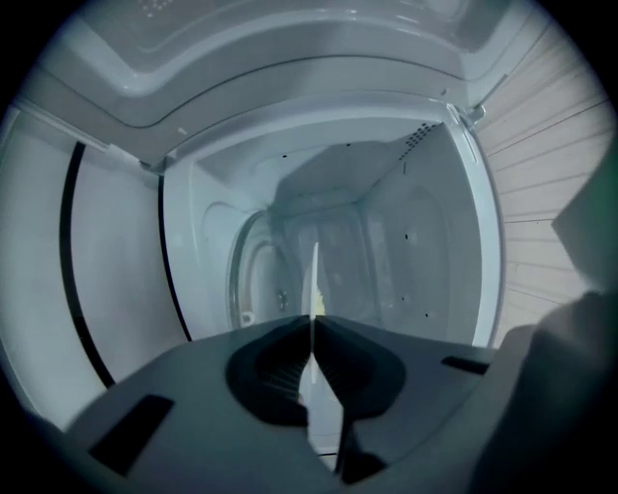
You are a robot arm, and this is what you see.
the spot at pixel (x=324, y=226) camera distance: 286 mm.
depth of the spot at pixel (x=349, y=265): 292 mm.
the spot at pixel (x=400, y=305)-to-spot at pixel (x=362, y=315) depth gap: 82 mm.
